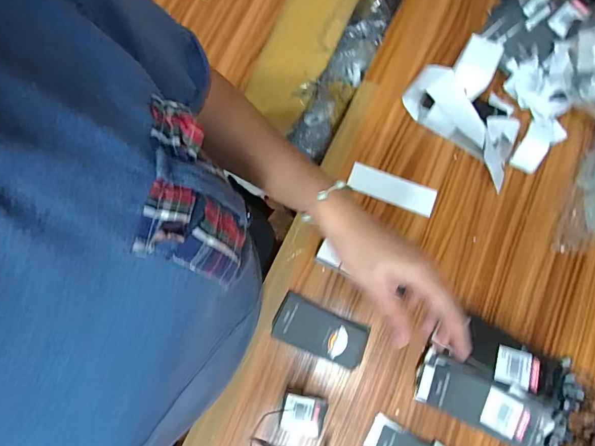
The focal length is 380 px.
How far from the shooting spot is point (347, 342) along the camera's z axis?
47.7cm

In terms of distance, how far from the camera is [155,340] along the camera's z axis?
21.6 cm

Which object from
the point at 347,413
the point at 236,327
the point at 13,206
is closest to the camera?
the point at 13,206

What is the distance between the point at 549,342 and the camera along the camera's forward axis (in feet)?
1.56

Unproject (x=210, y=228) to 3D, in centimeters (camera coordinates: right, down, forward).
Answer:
(-4.8, 0.2, 21.3)

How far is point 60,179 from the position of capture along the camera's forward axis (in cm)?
15.8

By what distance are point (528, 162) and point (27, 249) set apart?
1.868 ft

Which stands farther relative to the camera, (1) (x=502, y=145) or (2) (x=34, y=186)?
(1) (x=502, y=145)

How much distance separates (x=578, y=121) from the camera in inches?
20.59

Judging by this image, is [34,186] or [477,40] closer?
[34,186]

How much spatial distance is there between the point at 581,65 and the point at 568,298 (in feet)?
1.00

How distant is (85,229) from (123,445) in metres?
0.12

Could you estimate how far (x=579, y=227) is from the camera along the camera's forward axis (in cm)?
48.9

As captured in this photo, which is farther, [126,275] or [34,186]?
[126,275]

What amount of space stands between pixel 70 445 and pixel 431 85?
1.578ft

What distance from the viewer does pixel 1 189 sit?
14.4 centimetres

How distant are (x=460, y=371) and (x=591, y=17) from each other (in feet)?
1.62

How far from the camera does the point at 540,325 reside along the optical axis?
47.9cm

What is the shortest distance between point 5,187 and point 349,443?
0.45 meters

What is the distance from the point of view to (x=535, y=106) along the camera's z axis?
20.39 inches

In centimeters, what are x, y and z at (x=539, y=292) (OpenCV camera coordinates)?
(31.4, 8.9, 48.4)

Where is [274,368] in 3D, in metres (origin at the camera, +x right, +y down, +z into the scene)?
(-0.027, 0.179, 0.479)

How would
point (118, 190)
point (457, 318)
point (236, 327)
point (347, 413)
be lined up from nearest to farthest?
point (118, 190) < point (457, 318) < point (236, 327) < point (347, 413)
